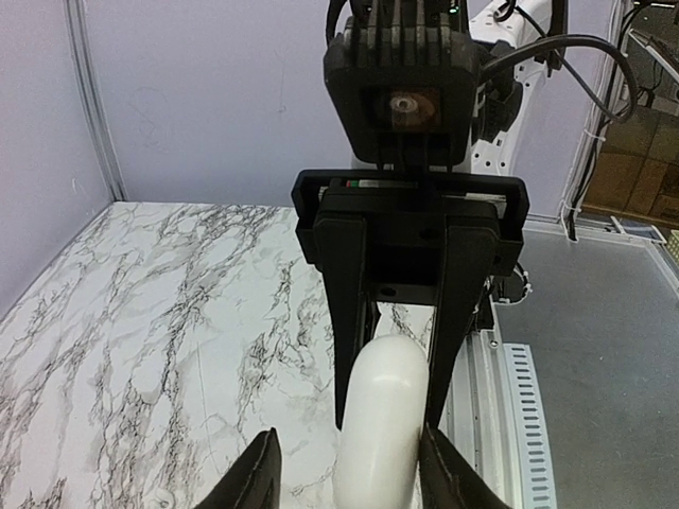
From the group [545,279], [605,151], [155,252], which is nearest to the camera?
[545,279]

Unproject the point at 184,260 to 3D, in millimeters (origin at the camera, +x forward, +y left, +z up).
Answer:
(547, 265, 2)

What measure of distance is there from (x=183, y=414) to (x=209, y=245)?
0.309 metres

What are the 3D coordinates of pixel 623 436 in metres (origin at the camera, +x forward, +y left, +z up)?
(0.300, -0.327, -0.206)

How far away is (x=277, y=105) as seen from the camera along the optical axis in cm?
60.3

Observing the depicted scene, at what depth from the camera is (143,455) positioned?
0.298 meters

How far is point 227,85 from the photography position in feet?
1.922

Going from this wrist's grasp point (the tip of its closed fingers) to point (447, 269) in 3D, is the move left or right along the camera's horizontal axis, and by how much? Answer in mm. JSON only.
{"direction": "right", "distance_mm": 34}

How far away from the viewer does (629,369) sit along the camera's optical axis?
0.370m

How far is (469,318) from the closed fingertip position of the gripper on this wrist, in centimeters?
5.9

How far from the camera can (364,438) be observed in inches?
3.65

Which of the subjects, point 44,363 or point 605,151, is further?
point 605,151

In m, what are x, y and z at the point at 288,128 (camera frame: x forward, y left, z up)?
(0.629, 0.107, 0.247)

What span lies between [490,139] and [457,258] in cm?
16.0

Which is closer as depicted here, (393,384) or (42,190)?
(393,384)

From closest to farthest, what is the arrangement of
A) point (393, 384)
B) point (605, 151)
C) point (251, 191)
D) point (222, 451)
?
point (393, 384)
point (222, 451)
point (251, 191)
point (605, 151)

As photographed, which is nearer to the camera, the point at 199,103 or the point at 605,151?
the point at 199,103

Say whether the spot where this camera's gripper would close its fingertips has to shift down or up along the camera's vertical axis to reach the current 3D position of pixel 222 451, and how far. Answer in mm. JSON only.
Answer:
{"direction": "down", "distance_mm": 138}

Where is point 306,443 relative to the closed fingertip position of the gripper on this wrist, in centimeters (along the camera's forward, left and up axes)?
(23.1, 4.1, -12.8)

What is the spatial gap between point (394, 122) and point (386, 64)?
22 mm

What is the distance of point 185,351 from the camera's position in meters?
0.408

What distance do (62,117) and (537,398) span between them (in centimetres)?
95.5

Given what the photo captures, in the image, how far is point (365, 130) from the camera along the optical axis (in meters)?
0.095

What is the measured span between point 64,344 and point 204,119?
1.579 feet

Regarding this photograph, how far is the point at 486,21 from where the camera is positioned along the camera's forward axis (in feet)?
0.854

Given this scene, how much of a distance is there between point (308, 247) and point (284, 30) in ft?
1.726

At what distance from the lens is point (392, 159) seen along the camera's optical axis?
109 millimetres
